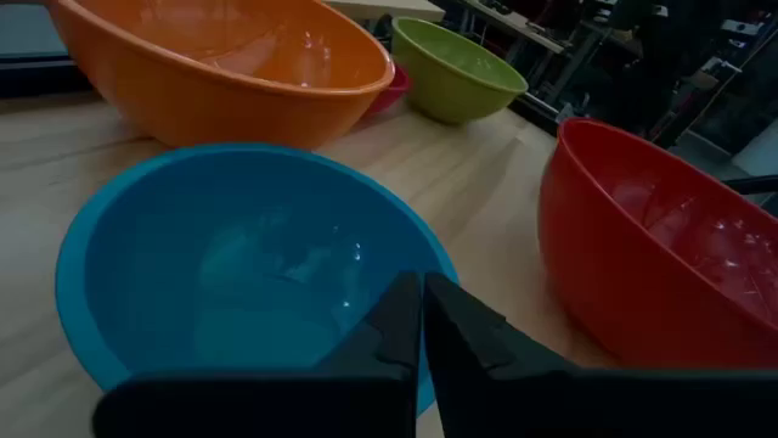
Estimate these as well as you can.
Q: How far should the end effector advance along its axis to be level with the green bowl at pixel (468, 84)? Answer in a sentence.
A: Ignoring sideways offset, the green bowl at pixel (468, 84) is ahead of the fingertips along the approach axis by 37.0 cm.
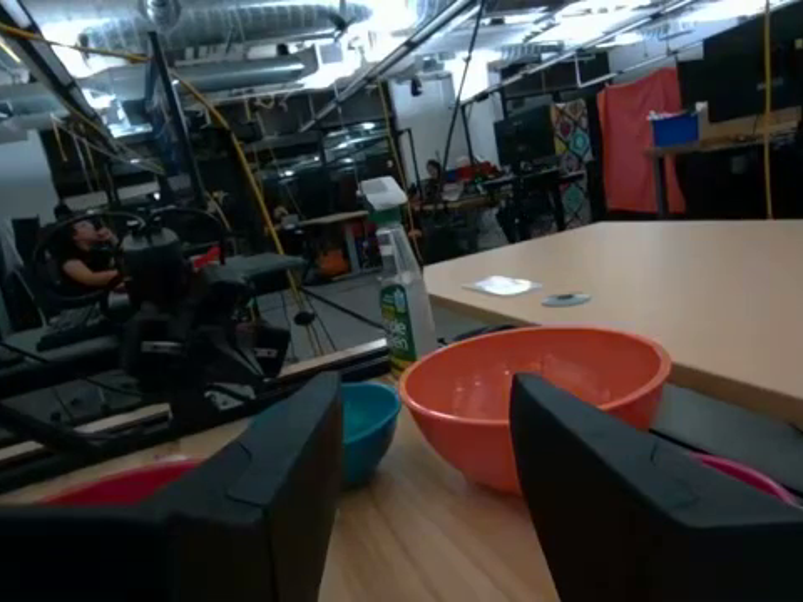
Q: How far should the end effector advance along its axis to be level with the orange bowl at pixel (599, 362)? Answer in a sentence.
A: Ignoring sideways offset, the orange bowl at pixel (599, 362) is ahead of the fingertips along the approach axis by 35.9 cm.
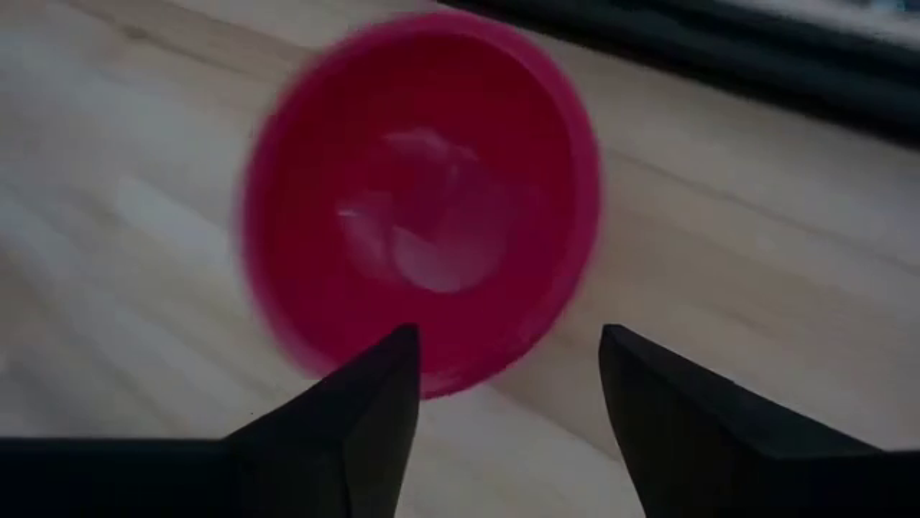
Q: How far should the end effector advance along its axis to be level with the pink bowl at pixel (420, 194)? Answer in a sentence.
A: Ignoring sideways offset, the pink bowl at pixel (420, 194) is ahead of the fingertips along the approach axis by 8.6 cm.
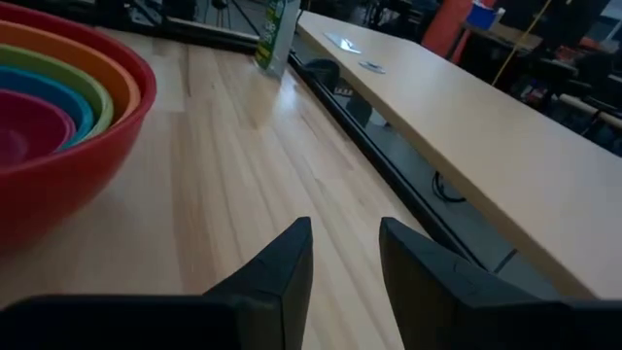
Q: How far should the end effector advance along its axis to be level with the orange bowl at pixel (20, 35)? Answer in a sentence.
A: Ignoring sideways offset, the orange bowl at pixel (20, 35) is ahead of the fingertips along the approach axis by 18.6 cm.
